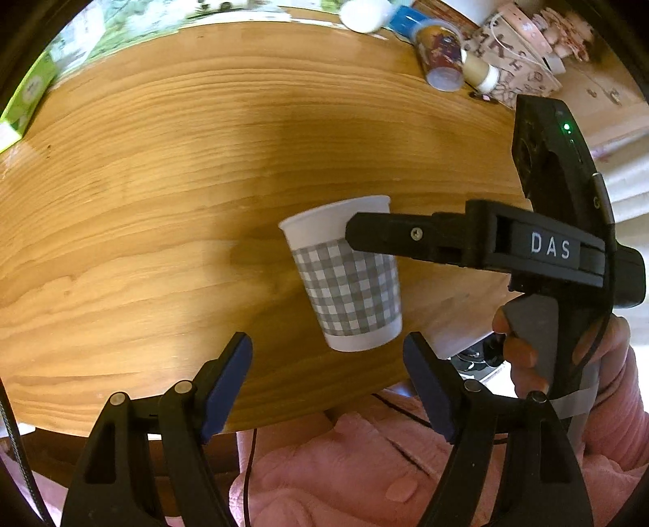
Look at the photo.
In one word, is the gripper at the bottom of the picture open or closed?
open

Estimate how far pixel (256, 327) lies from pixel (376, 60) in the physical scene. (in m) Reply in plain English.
In the real scene, pixel (376, 60) and pixel (256, 327) are separated by 0.339 meters, point to point.

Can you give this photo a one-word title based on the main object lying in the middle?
Cup

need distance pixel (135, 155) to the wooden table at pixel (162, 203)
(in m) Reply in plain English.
The straight-line distance between pixel (135, 155) and the wooden table at pixel (162, 203) is 0.058 meters.

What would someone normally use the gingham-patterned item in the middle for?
holding drinks

